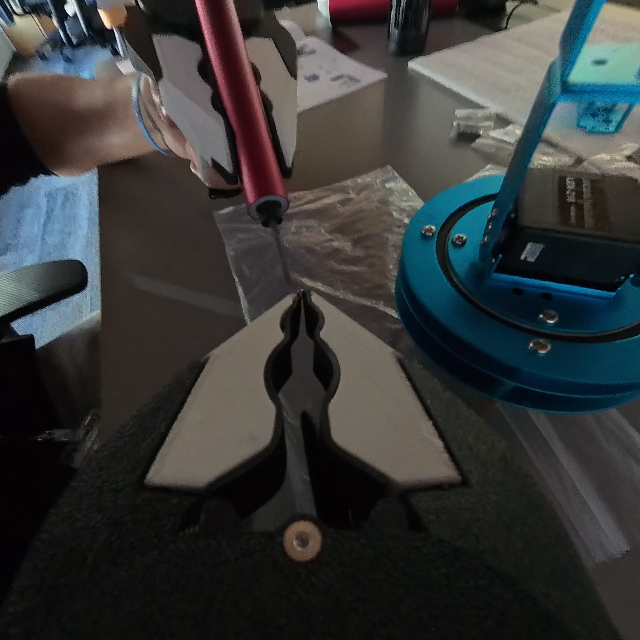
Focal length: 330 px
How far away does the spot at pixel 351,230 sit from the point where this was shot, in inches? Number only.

11.0

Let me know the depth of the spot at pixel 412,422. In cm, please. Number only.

7.6

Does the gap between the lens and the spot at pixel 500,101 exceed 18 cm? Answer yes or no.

yes

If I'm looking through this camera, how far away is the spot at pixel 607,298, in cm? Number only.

13.1

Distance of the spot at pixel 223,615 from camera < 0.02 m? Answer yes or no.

no

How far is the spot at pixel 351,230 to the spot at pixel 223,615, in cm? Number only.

26.6

